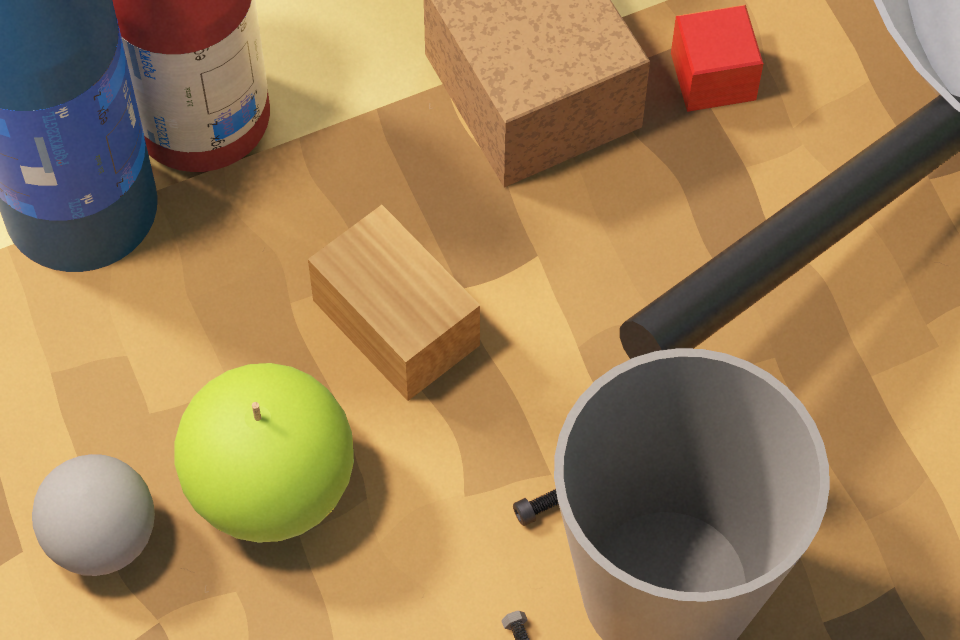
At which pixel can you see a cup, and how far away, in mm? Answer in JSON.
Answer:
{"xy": [687, 494], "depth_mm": 840}

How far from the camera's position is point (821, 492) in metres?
0.75

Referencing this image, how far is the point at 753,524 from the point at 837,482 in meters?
0.05

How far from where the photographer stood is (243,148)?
919mm

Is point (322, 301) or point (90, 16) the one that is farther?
point (322, 301)

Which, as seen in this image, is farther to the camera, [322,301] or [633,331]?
[322,301]

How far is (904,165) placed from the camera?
34.09 inches

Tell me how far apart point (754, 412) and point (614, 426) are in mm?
47

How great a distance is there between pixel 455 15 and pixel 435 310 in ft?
0.39

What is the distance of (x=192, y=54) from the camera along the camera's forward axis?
849 mm

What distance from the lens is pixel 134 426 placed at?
87.1 centimetres

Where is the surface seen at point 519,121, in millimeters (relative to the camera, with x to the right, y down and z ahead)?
(15, -74, 879)

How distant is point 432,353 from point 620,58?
13.5cm

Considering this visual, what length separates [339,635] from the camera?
0.83 m

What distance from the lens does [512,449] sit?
2.845 feet

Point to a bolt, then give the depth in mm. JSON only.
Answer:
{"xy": [534, 507], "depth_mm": 849}

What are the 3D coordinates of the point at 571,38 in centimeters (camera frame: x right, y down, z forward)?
(3.5, -10.7, 89.2)

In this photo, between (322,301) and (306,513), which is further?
(322,301)

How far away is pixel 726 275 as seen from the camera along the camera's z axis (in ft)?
2.70
